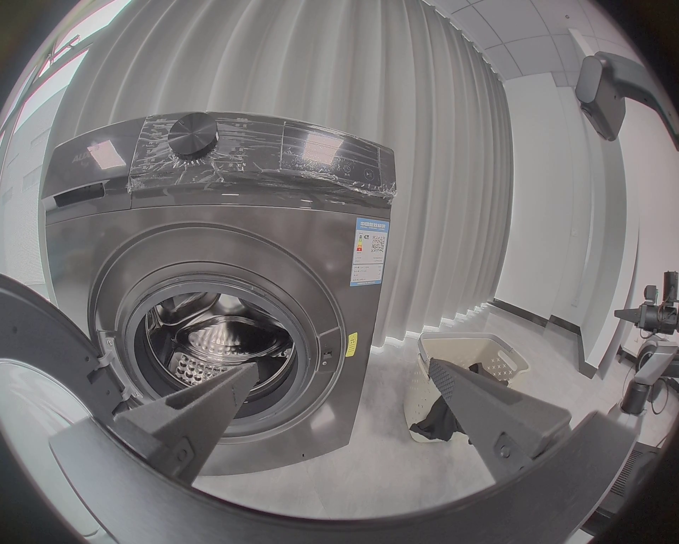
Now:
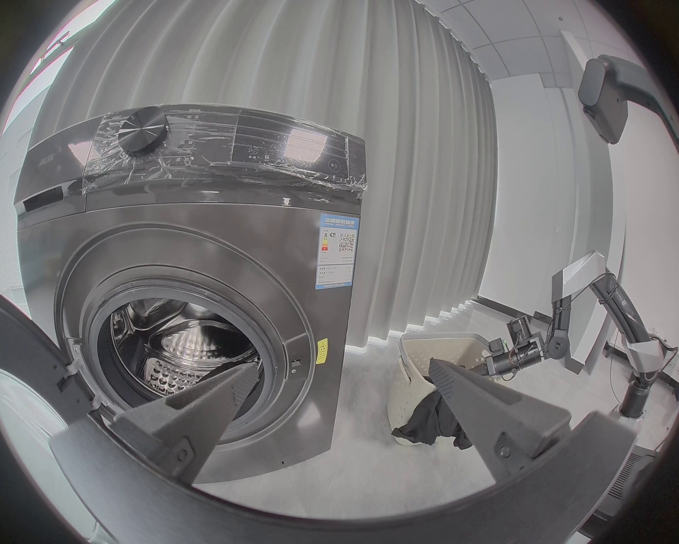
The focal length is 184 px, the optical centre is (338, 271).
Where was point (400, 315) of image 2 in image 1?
[417, 316]
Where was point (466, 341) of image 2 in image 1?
[483, 342]
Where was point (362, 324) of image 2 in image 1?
[381, 324]
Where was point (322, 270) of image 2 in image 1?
[356, 268]
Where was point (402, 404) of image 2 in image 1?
[420, 401]
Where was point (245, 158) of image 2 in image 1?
[292, 166]
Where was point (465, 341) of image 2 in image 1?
[482, 342]
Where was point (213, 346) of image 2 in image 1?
[238, 342]
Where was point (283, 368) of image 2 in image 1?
[315, 360]
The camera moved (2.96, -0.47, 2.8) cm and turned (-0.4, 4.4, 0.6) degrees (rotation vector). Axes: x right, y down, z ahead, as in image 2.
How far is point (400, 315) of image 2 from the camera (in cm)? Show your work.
Same point in image 1: (417, 316)
Lens distortion: small
Without the rotation = (417, 316) rotated by (0.4, -4.4, -0.6) degrees = (401, 313)
Disparity in y = 313 − 315 = -2 px, too small to triangulate
Estimated depth ≈ 117.7 cm
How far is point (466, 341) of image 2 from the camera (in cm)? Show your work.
Same point in image 1: (483, 342)
Lens distortion: too large to triangulate
Estimated depth ≈ 62.4 cm
